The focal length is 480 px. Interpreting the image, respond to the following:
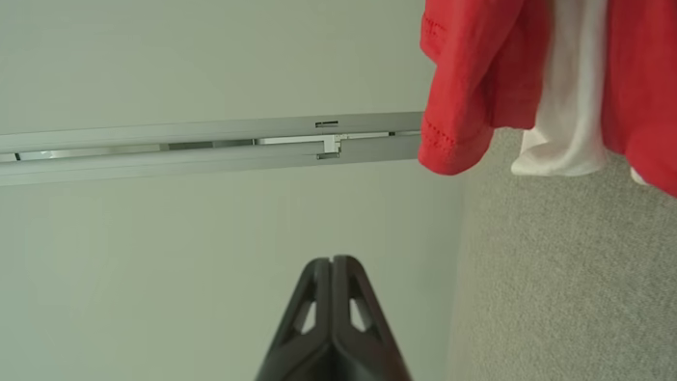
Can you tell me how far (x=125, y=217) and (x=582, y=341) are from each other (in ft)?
1.927

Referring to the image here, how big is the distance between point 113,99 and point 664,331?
596 mm

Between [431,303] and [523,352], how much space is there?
0.483 meters

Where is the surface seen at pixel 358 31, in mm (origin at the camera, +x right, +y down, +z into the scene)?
(23, -191, 589)

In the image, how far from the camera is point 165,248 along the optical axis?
65.3cm

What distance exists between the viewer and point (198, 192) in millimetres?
631

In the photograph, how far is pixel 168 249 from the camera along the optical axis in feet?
2.143

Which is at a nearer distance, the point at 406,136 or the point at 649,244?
the point at 649,244

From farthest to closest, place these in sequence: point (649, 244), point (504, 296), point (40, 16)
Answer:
point (40, 16)
point (504, 296)
point (649, 244)

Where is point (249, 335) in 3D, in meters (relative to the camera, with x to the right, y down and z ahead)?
(-0.139, 0.226, 0.716)

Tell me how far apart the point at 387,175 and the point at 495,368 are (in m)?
0.383

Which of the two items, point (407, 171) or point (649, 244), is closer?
point (649, 244)

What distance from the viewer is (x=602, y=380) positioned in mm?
186

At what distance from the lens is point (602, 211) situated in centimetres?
18.6

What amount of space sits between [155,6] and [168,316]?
1.407 ft

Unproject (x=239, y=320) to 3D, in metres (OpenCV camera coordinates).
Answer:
(-0.152, 0.200, 0.706)

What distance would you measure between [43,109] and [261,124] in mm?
269

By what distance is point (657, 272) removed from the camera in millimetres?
159

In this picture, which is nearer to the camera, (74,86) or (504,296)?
(504,296)

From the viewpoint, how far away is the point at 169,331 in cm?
69.8

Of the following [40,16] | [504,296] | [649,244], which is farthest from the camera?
[40,16]

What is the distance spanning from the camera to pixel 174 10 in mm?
557

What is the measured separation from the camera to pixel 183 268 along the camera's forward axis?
66.6cm
